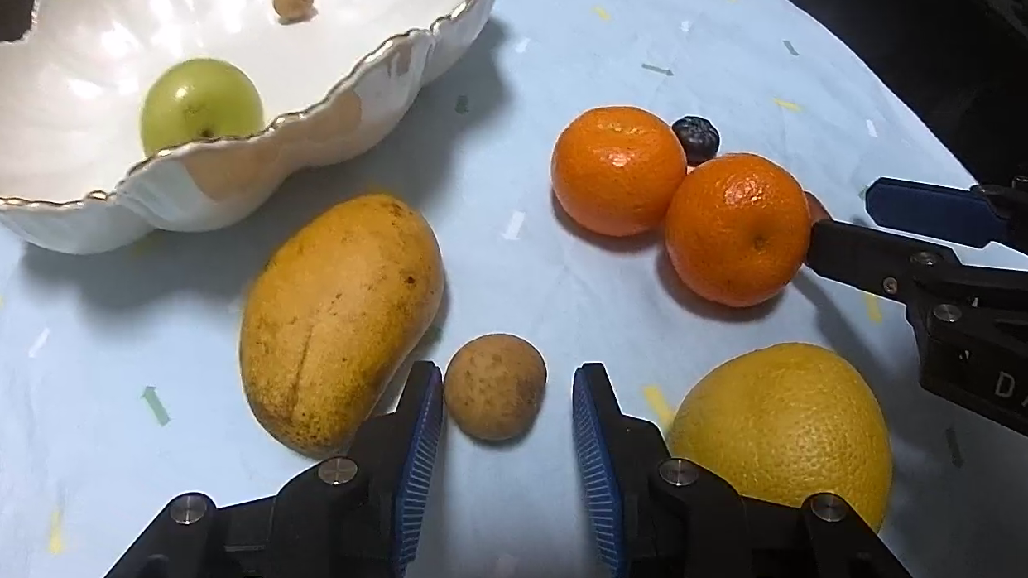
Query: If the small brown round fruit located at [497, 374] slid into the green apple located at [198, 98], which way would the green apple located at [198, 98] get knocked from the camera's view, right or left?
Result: left
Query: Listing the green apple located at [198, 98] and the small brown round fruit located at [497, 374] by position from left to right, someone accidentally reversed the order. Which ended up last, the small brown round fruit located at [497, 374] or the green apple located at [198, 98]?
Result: the green apple
